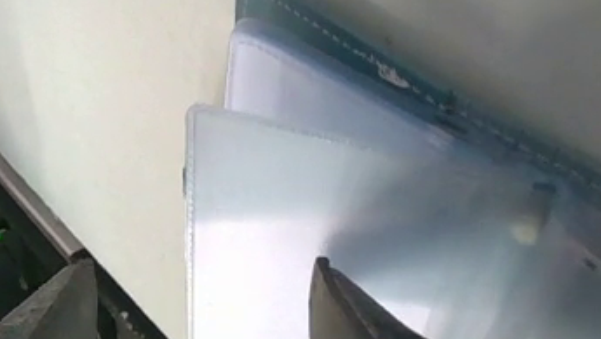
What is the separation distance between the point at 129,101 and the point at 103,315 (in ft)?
0.469

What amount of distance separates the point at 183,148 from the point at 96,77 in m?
0.054

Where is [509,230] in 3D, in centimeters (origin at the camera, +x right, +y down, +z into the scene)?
(3.4, 1.0, 12.9)

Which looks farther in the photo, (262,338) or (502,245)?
(262,338)

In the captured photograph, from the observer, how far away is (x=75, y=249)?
0.357m

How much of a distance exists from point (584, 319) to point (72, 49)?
0.204 m

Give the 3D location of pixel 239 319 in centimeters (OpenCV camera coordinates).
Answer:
(-1.4, 3.4, 16.7)

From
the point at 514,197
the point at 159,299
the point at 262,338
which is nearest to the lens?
the point at 514,197

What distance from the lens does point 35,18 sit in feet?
0.933

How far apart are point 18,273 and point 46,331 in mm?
317

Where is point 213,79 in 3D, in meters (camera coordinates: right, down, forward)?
(-0.024, -0.024, 0.201)

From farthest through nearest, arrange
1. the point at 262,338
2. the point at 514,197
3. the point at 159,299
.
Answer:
the point at 159,299 → the point at 262,338 → the point at 514,197

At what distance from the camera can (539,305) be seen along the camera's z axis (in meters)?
0.130

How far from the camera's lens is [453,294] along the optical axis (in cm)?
14.2

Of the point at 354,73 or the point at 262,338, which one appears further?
the point at 262,338

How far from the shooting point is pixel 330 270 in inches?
5.38

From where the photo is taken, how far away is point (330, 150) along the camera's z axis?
0.443 feet

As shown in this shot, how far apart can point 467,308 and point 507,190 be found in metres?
0.026

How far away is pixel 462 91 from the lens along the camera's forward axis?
13.8 cm

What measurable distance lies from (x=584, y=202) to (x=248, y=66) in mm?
71

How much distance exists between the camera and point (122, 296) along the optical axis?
334 millimetres

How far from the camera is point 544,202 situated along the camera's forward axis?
12.4 centimetres
